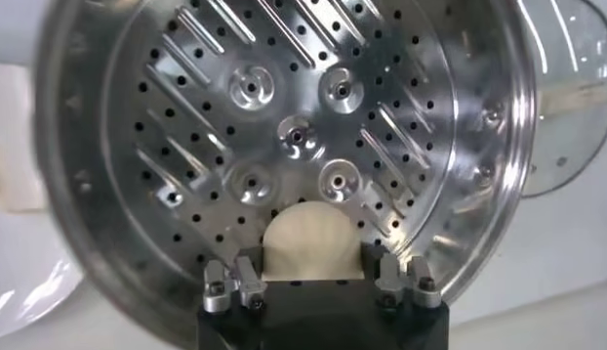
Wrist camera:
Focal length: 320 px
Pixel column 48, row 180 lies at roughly 17 centimetres from the camera.
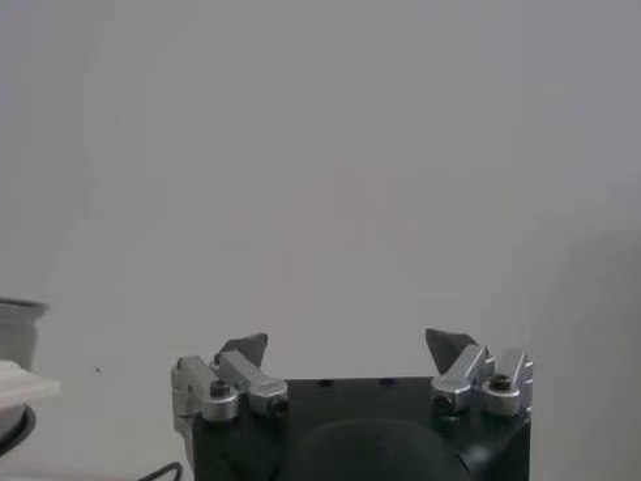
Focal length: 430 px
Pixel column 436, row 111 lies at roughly 59 centimetres from the camera.
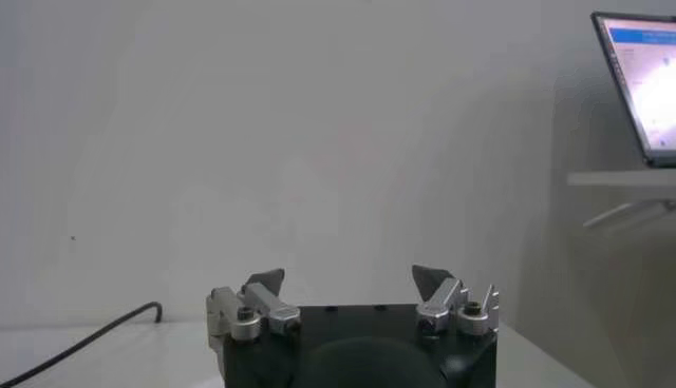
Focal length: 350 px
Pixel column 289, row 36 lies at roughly 53 centimetres from the camera.
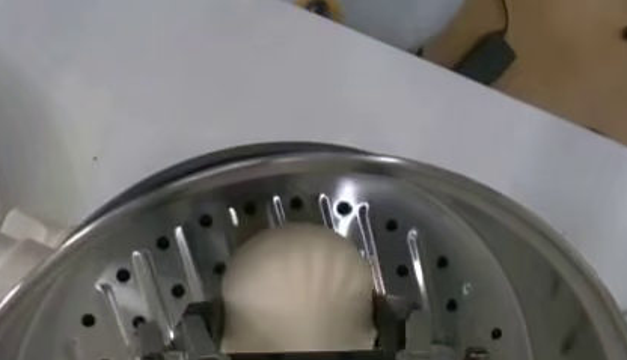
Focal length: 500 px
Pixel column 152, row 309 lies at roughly 24 centimetres from the camera.
